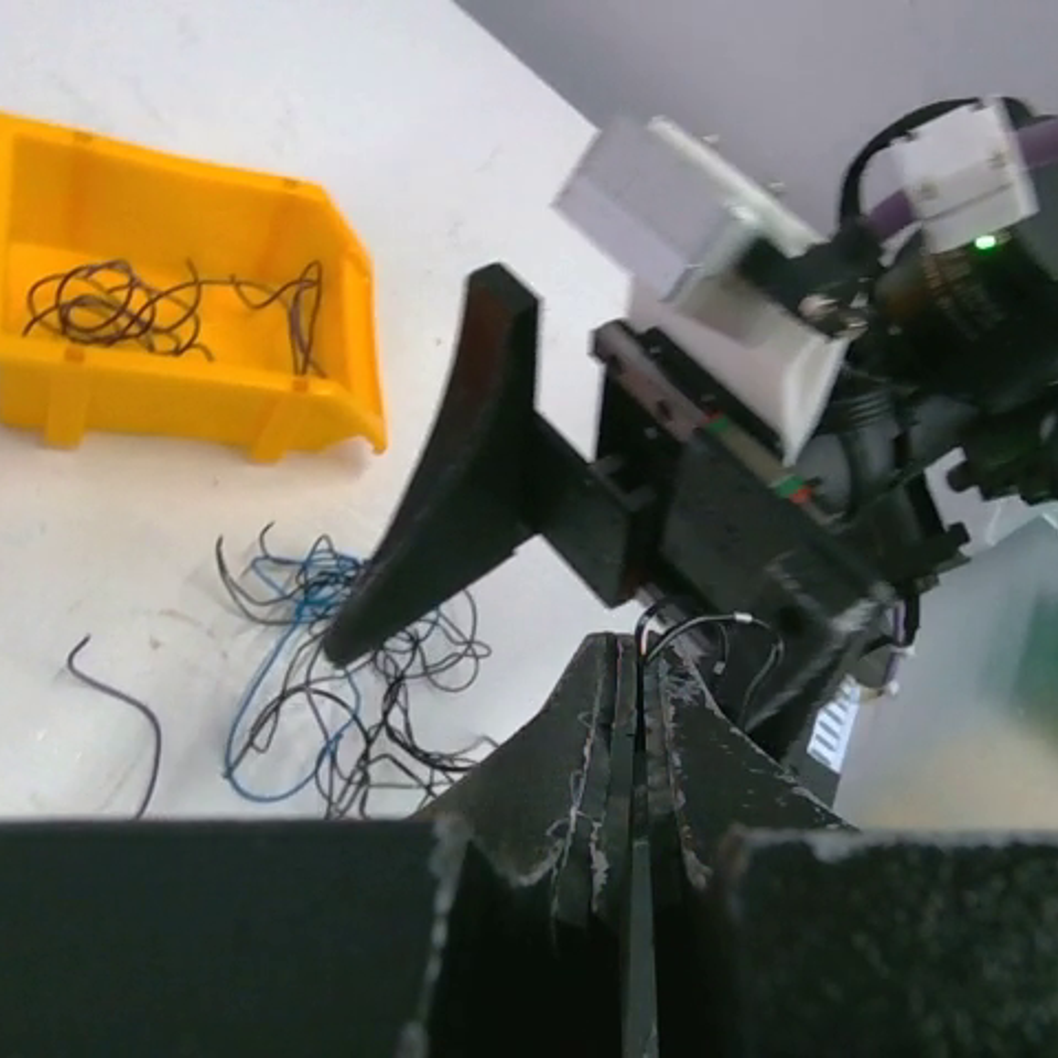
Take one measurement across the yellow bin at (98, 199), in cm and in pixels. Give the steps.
Actual size ≈ 12.6 cm
Edge pixels: (174, 434), (192, 161)
Size in pixels = √((192 − 174)² + (434 − 161)²) = 274 px
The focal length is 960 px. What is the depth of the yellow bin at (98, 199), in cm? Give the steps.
Depth = focal length × actual size / size in pixels = 960 × 12.6 / 274 = 44.1 cm
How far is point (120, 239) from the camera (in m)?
0.464
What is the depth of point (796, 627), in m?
0.217
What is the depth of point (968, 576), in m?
0.763
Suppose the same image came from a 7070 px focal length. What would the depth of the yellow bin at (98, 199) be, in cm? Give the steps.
Depth = focal length × actual size / size in pixels = 7070 × 12.6 / 274 = 325.1 cm
